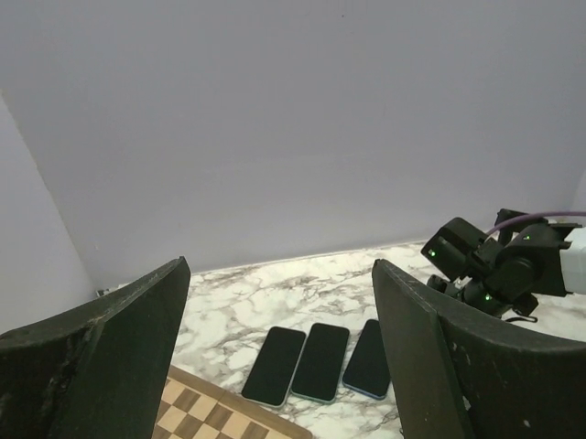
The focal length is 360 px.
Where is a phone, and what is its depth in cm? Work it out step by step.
Position in the image: (316, 380)
Opposite edges: (301, 357), (340, 367)
Span in the image = √((340 - 301)² + (367 - 357)²) = 40 px
Physical span ≈ 6.6 cm
Depth = focal length × physical span / span in the image = 360 × 6.6 / 40 = 59.4 cm
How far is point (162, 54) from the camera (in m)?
0.59
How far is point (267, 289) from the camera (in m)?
0.76
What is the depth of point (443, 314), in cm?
8.7
